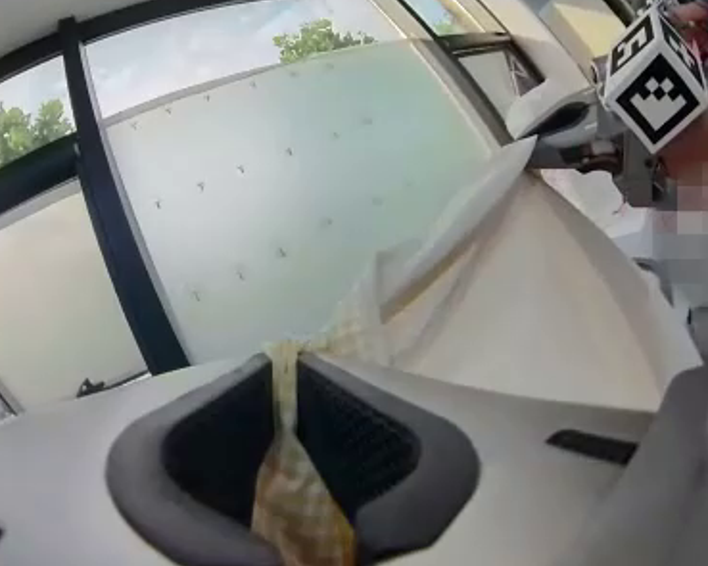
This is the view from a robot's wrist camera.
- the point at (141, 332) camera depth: 623 millimeters.
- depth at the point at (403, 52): 1225 millimeters.
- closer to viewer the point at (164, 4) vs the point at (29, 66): The point at (29, 66).
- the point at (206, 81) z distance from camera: 805 millimeters.
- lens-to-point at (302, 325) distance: 900 millimeters.
